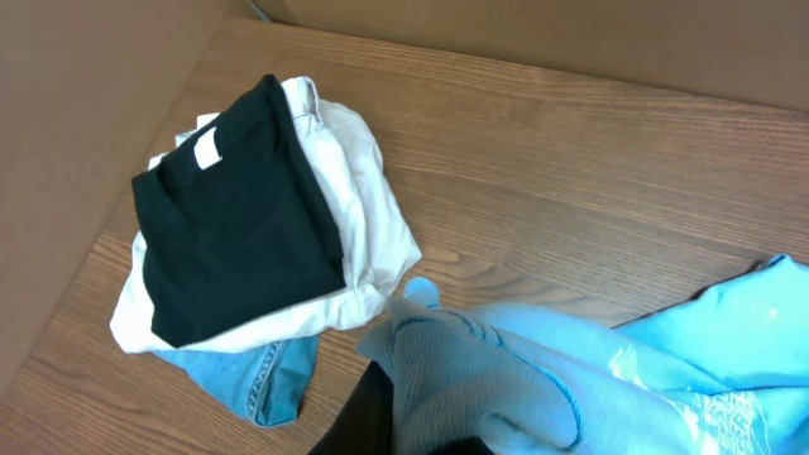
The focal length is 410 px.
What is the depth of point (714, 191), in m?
0.41
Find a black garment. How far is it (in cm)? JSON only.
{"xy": [243, 259], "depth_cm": 36.6}
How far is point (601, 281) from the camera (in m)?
0.41
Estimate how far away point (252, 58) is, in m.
0.60
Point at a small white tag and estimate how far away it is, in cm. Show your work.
Pixel: (206, 152)
Endpoints: (204, 135), (209, 166)
Size in the image = √((209 − 204)² + (166 − 135)²) = 31 px
True size ≈ 3.0 cm
Depth = focal length × true size / size in the image = 410 × 3.0 / 31 = 39.7 cm
